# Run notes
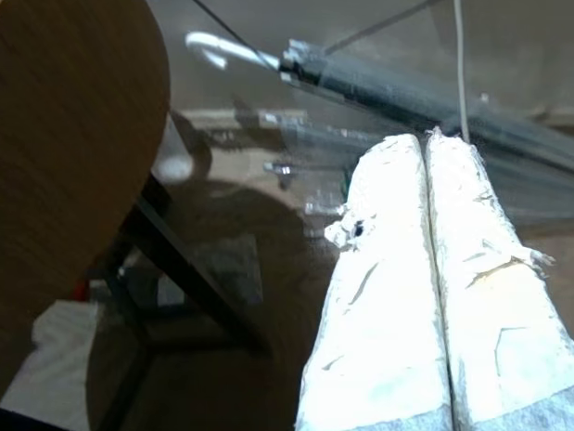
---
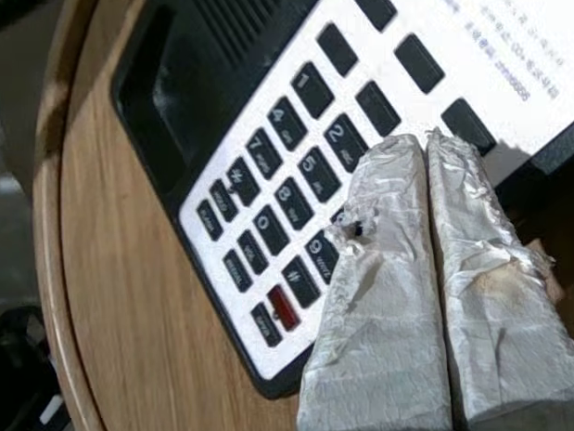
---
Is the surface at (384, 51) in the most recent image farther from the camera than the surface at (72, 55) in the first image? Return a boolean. False
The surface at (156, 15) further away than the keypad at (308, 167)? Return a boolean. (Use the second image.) True
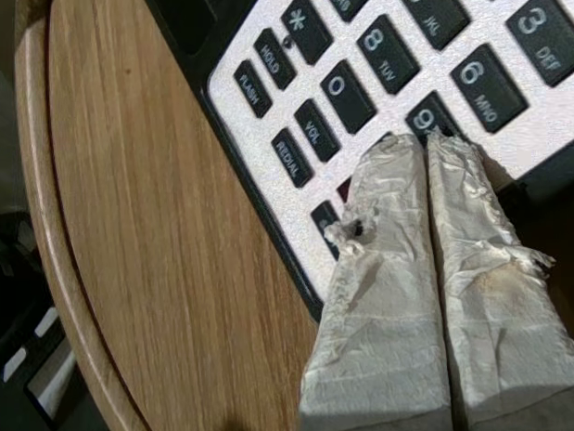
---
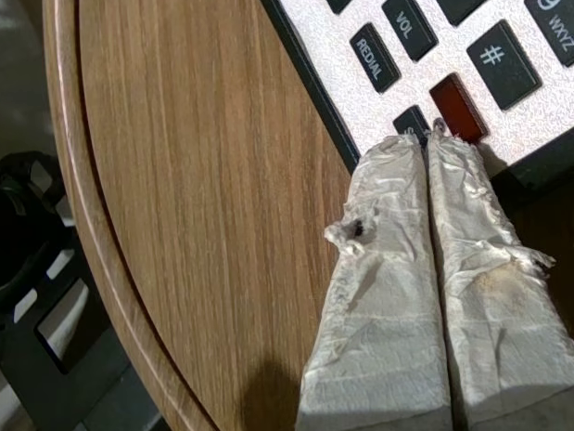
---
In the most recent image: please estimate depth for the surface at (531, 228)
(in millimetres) 153 millimeters.
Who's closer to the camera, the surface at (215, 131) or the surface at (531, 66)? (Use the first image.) The surface at (531, 66).
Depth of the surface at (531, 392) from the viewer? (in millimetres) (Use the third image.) 67 millimeters.
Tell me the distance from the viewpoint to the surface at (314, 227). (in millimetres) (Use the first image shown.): 868 millimeters.
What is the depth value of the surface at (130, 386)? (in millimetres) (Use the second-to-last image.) 289 millimeters.
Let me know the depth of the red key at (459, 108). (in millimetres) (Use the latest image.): 120 millimeters.
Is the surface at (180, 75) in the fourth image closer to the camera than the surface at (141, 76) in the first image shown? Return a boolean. True
